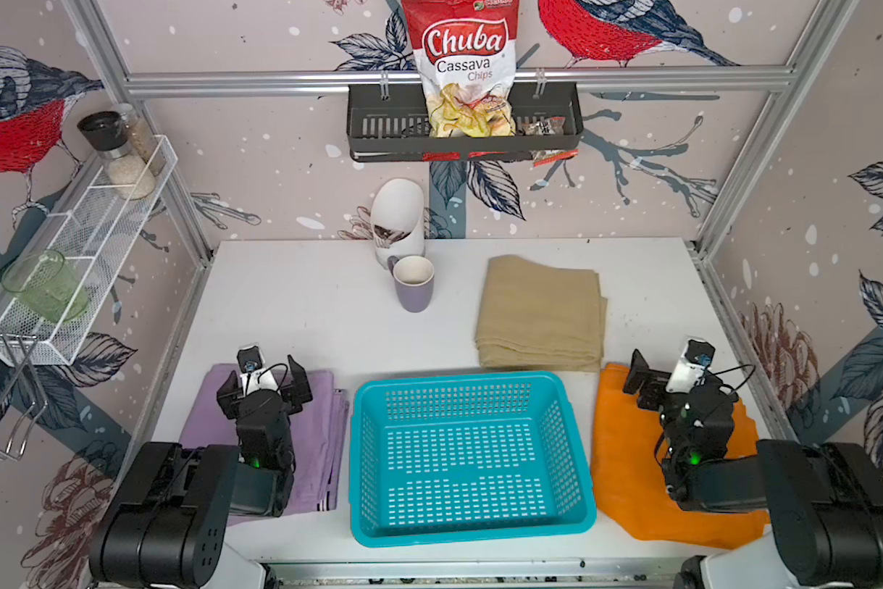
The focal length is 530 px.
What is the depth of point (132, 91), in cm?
94.1
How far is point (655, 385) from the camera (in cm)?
82.6
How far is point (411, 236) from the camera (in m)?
1.096
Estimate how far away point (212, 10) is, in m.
0.875
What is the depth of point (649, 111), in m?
1.044
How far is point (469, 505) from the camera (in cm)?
86.0
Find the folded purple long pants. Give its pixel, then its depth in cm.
(321, 429), 91.5 cm
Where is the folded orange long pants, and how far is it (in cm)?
(631, 480), 86.1 cm
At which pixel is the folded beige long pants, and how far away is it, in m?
(532, 316), 1.081 m
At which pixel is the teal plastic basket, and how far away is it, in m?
(461, 456), 0.911 m
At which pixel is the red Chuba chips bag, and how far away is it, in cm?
(463, 43), 81.5 cm
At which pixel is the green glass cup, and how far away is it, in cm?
(43, 280), 72.3 cm
